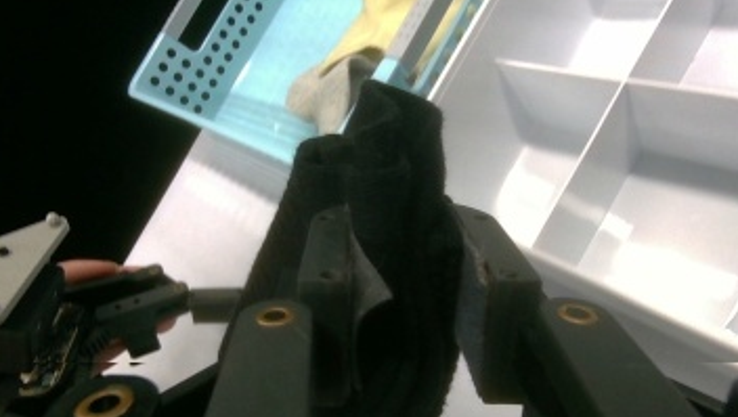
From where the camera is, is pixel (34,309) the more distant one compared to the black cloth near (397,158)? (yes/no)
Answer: yes
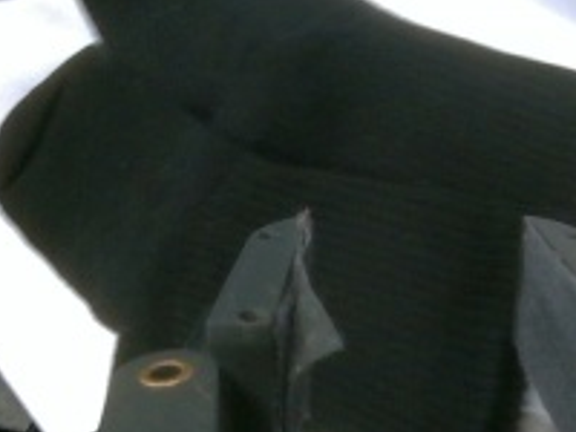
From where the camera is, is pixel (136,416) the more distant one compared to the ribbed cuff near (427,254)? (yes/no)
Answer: no
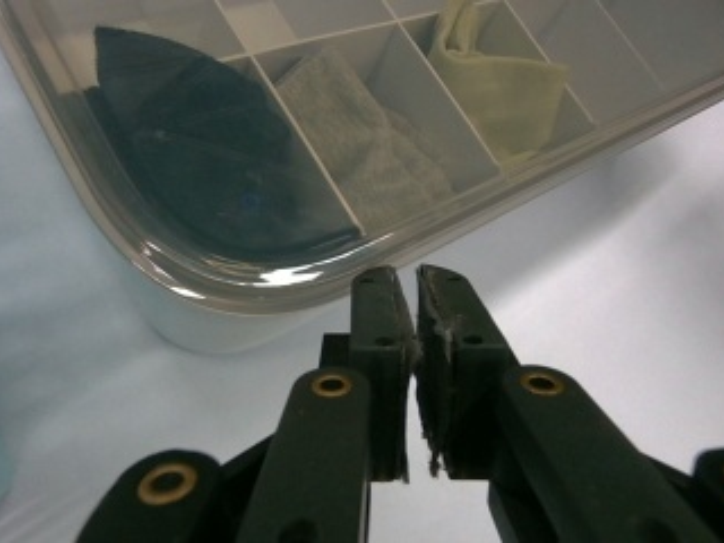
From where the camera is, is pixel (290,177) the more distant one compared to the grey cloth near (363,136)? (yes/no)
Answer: no
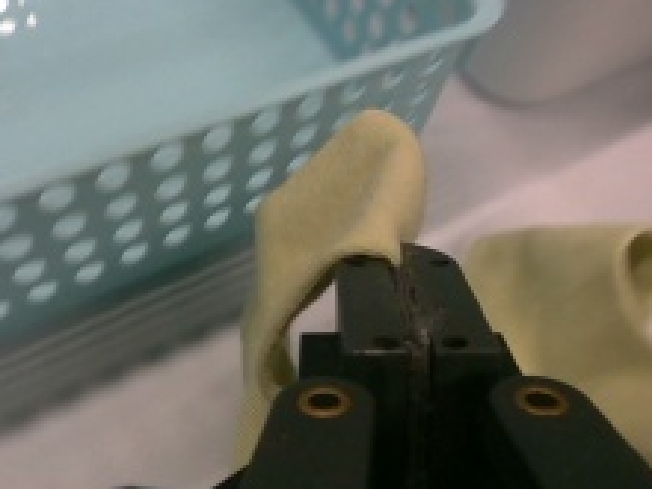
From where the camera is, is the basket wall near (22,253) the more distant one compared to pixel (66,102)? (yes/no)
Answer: no
